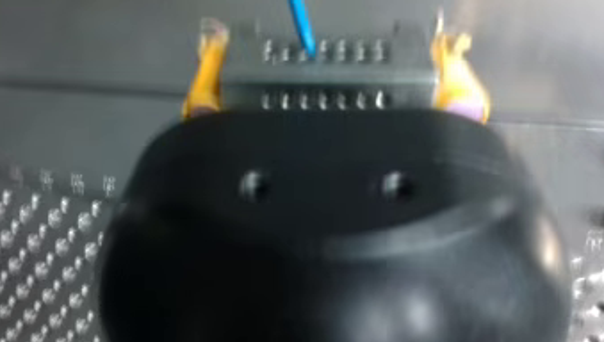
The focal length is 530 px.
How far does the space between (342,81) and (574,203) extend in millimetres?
159

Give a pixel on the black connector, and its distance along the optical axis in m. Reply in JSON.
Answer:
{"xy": [332, 81], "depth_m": 0.105}

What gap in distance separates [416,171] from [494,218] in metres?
0.01

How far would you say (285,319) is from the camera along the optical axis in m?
0.06

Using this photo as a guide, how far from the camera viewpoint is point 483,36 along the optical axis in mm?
209

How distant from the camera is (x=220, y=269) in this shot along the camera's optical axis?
0.215ft

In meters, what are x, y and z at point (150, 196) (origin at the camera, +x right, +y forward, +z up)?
(-0.021, 0.076, -0.004)

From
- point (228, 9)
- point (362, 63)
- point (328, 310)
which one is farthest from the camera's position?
point (228, 9)

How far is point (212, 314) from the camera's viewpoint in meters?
0.07

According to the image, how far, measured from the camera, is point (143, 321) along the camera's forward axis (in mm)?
70

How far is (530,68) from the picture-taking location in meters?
0.21

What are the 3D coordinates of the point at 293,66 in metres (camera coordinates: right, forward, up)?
(-0.002, 0.108, 0.021)

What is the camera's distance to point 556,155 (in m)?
0.22

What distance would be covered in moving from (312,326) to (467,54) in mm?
176

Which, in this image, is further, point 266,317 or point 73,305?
point 73,305

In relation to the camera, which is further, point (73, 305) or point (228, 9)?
point (73, 305)

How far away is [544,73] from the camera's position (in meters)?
0.21

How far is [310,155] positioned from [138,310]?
0.104 ft
